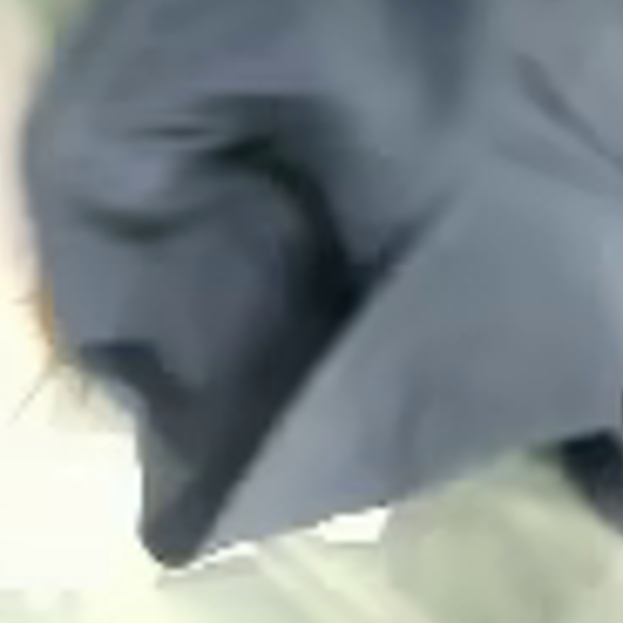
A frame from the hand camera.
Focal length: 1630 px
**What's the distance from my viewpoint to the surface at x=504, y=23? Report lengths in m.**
0.295 m.

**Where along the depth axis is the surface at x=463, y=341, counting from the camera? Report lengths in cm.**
31.6 cm.

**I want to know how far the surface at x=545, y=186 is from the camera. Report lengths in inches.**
12.5 in.

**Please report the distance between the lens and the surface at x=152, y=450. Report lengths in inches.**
10.9 in.

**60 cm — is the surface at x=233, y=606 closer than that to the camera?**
Yep.

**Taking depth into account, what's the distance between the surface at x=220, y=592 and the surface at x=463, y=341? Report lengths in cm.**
6.6 cm.

